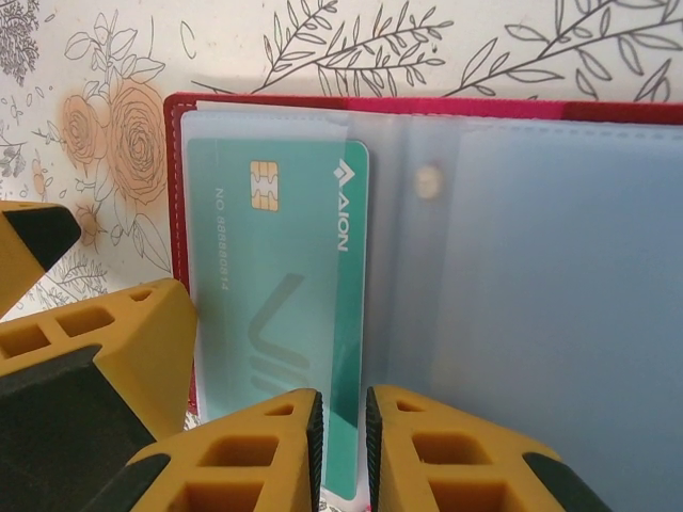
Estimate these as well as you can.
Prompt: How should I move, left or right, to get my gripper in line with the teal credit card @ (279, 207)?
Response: left

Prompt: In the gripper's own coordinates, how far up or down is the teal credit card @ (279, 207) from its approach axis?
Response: 3.9 cm up

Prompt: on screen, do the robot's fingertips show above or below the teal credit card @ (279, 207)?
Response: below

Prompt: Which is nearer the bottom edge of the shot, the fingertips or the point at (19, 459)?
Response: the point at (19, 459)

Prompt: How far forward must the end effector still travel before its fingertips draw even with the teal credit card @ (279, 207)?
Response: 2.2 cm

